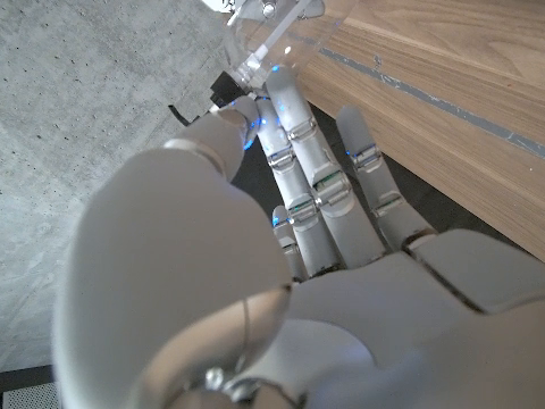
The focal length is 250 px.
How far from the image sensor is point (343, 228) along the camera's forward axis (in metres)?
0.104

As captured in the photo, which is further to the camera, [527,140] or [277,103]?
[527,140]

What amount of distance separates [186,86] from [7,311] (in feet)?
3.010

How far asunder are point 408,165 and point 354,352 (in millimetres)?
565

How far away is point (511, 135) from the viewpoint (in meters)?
0.258

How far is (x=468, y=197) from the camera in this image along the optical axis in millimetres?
428

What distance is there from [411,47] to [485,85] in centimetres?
8.8

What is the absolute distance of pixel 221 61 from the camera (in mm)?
831

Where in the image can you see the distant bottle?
(271, 27)

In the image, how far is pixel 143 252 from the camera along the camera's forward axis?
0.050 m

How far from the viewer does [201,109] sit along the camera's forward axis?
0.881 metres

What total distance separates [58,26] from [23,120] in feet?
0.744

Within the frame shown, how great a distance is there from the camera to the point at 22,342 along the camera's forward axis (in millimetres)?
1007

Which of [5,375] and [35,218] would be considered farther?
[5,375]

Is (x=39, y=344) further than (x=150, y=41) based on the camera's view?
Yes

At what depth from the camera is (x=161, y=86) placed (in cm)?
78.2

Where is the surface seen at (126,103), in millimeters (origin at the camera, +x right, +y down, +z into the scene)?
(-411, -262, 759)

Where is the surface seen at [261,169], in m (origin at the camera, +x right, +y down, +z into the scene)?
(-0.030, -0.098, 0.794)
